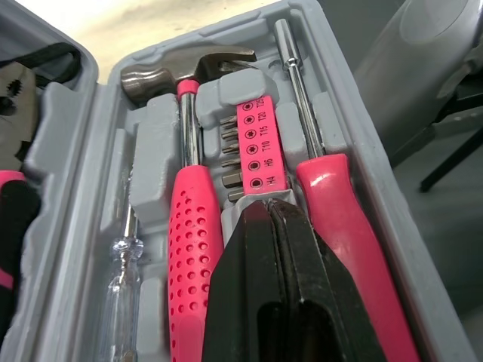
the pink screwdriver distance from the hammer	5.3 centimeters
farther from viewpoint the pink screwdriver vs the bit holder	the bit holder
estimated width of the bit holder	1.6 centimeters
